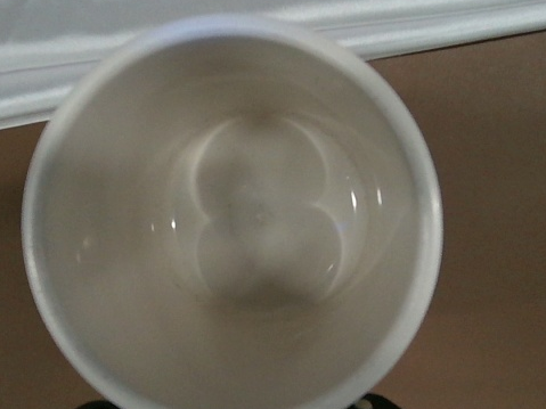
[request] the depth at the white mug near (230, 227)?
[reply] 18.8 cm
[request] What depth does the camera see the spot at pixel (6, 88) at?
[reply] 24.2 cm
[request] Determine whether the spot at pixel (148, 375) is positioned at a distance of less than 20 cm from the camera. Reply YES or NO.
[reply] YES
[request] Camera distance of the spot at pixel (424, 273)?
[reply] 10.5 cm
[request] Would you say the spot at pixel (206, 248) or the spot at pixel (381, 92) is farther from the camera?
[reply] the spot at pixel (206, 248)
